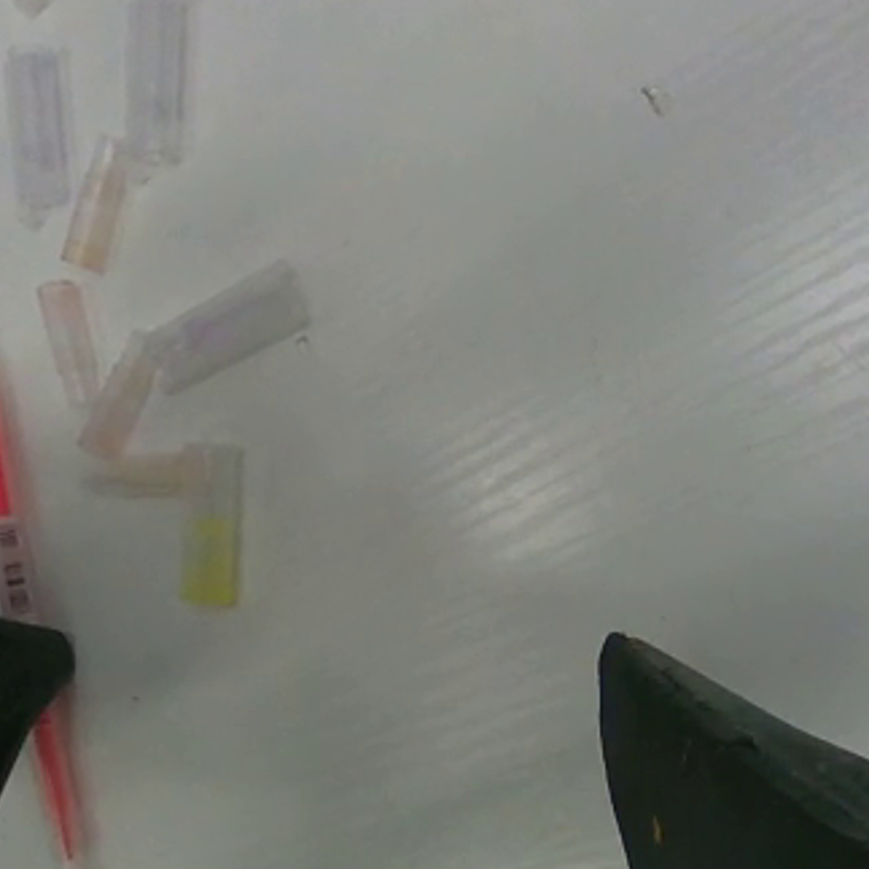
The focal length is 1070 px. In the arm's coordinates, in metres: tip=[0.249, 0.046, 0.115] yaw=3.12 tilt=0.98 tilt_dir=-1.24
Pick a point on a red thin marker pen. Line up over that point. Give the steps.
Red thin marker pen: at (6, 482)
Where the gripper would land: (500, 626)
Error right in the picture: about -0.137 m
Error up in the picture: about 0.038 m
Picture right, in the arm's axes = (cos(yaw), sin(yaw)) = (cos(3.12), sin(3.12)) = (-1.000, 0.022)
Picture up, in the arm's axes = (-sin(yaw), cos(yaw)) = (-0.022, -1.000)
Move = error right * picture right + error up * picture up = -0.137 * (-1.000, 0.022) + 0.038 * (-0.022, -1.000) = (0.136, -0.041) m
Goal = tip + move = (0.249, 0.046) + (0.136, -0.041) = (0.385, 0.005) m
Distance to move = sqrt(0.136^2 + (-0.041)^2) = 0.142 m
Lined up to begin with (within 0.02 m)? 0.142 >= 0.02, so no
